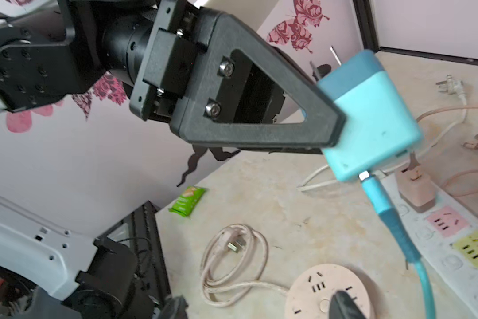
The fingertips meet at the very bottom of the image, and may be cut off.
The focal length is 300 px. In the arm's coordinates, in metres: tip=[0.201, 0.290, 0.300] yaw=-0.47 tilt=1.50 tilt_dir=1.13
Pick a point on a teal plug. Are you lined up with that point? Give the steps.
Teal plug: at (369, 116)
Going straight down, the gripper lands: below the image
Gap right in the image ~ 0.056 m
Gap up in the image ~ 0.059 m
Image right, in the arm's axes = (cos(yaw), sin(yaw)) = (cos(-0.47), sin(-0.47)) = (0.892, -0.453)
Image up, in the arm's axes = (-sin(yaw), cos(yaw)) = (0.453, 0.892)
Move = gap right * image right + gap up * image up = 0.056 * (0.892, -0.453) + 0.059 * (0.453, 0.892) = (0.077, 0.027) m
Goal = tip + move = (0.201, 0.290) + (0.077, 0.027) = (0.278, 0.317) m
Length of the move = sqrt(0.077**2 + 0.027**2) = 0.082 m
Lined up (within 0.02 m)? 0.082 >= 0.02, so no
